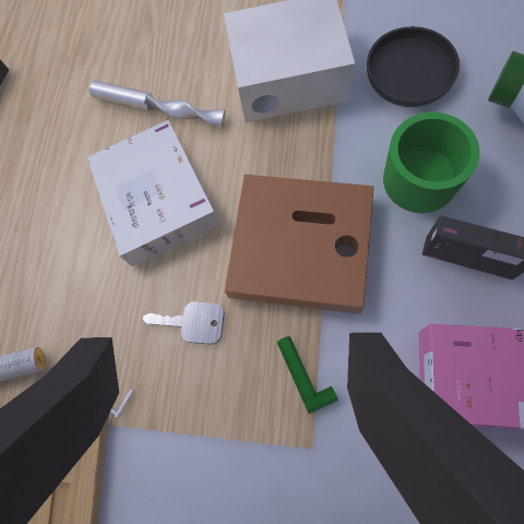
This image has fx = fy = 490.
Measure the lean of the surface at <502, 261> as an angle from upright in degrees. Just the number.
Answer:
0
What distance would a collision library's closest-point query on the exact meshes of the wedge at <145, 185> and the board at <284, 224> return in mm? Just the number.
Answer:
14
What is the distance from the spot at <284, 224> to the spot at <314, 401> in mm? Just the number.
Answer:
102
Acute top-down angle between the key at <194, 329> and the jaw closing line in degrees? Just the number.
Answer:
7
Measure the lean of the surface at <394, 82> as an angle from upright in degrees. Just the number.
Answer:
90
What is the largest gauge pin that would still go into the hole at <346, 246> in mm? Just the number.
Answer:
14
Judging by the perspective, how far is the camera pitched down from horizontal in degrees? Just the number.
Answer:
72
